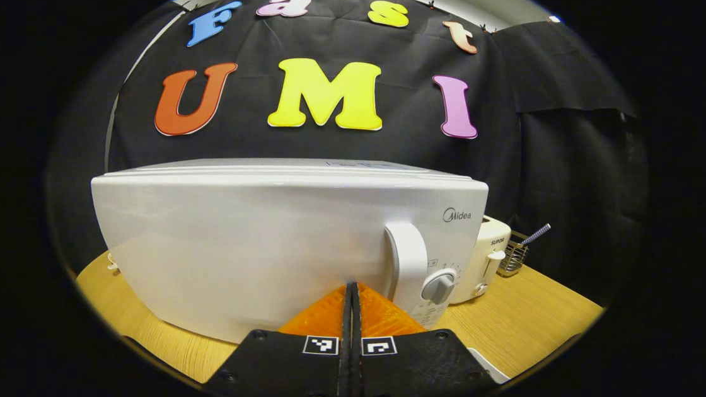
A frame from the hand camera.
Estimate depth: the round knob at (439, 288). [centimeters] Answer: The depth is 13.8 cm.
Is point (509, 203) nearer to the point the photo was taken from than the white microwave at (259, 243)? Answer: no
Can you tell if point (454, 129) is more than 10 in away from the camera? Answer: yes
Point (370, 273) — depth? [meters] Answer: The depth is 0.128 m.
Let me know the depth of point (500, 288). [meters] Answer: About 0.259 m from the camera.
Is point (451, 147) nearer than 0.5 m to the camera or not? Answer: no
